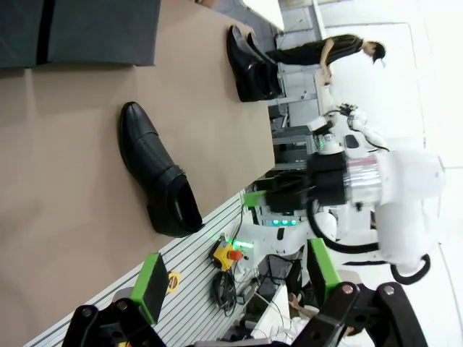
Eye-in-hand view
Measured from the camera, the shoe at (172, 209) is 17.9 inches away.
Relative to the camera, the white slatted rack sits at a depth of 31.8 inches.
In reality, the shoe at (172, 209) is 3.0 inches wide.
From the shoe at (172, 209) to the white slatted rack at (190, 318) it is 21.9 inches.
